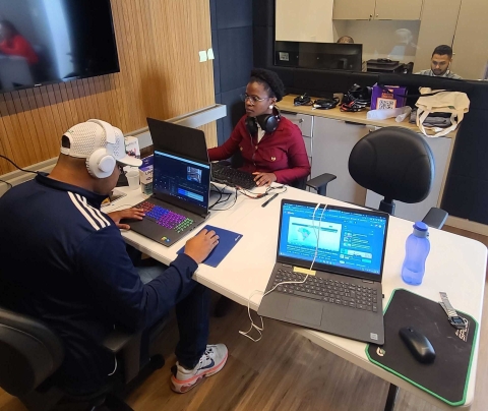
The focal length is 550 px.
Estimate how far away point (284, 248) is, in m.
1.850
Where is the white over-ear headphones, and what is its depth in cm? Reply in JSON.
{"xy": [103, 155], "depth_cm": 168.5}
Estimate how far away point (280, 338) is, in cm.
245.8
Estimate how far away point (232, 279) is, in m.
1.796
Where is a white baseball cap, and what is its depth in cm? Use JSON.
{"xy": [97, 140], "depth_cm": 169.9}
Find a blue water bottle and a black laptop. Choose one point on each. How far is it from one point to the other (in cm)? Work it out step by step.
Blue water bottle: at (416, 254), depth ~ 175.7 cm
Black laptop: at (331, 271), depth ~ 179.7 cm
Difference in the image plane ~ 26.8 cm
Depth difference = 179.7 - 175.7 = 4.0 cm
Distance = sqrt(difference in the image plane**2 + depth difference**2) = sqrt(26.8**2 + 4.0**2) = 27.1 cm
